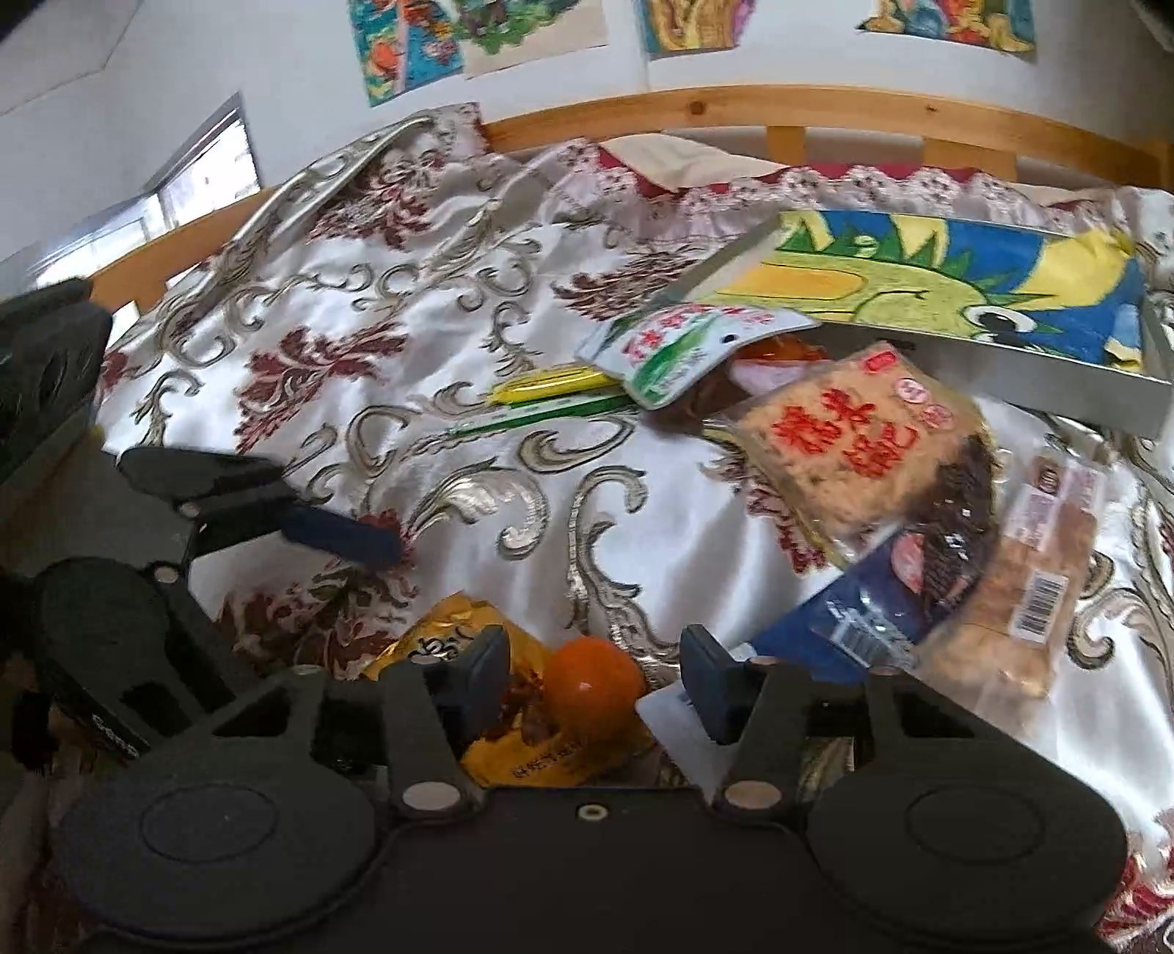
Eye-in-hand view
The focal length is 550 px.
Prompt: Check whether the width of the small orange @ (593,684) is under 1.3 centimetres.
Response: Nope.

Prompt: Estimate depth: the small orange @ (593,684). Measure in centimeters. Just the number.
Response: 15.7

